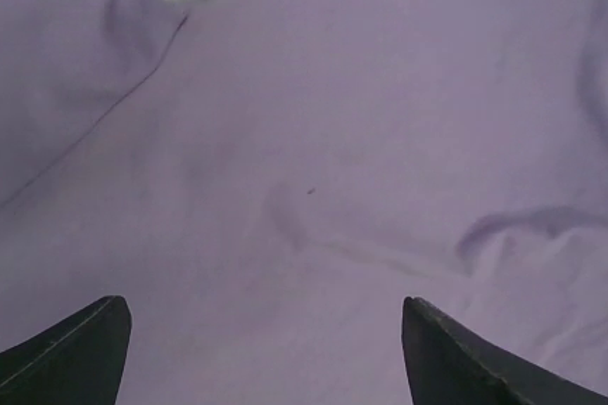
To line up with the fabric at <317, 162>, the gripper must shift right.
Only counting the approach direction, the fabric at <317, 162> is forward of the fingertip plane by 122 mm.
